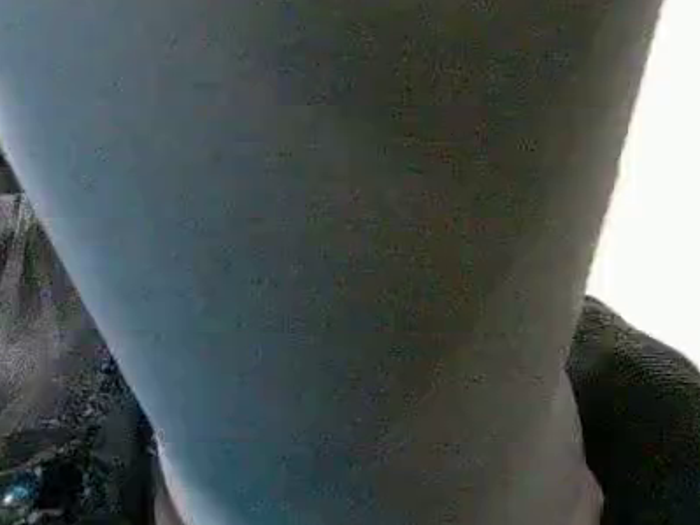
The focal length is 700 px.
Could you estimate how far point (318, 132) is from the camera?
0.043 metres

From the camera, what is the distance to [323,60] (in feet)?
0.134

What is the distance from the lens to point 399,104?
0.140 ft

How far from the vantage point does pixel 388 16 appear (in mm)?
40

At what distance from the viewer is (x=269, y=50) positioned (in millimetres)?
40

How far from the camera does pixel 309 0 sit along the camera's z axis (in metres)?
0.039

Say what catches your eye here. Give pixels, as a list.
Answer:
- tube (323, 204)

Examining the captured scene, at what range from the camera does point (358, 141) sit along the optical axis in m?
0.044

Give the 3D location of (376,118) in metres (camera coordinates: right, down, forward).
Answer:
(0.002, -0.009, 0.043)

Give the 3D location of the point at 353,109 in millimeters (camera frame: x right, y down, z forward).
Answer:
(0, -9, 43)

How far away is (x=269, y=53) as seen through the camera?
41 mm
